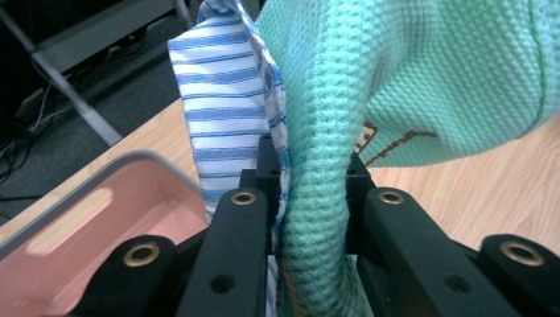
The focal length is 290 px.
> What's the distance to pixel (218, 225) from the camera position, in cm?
Roughly 6.6 centimeters.
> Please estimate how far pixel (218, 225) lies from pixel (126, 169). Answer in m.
Roughly 0.270 meters.
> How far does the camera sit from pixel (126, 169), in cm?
Roughly 29.4 centimeters.
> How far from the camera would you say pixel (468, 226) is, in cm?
Roughly 28.9 centimeters.
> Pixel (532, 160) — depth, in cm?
Roughly 32.8 centimeters.
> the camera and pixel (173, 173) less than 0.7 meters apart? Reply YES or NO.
YES.
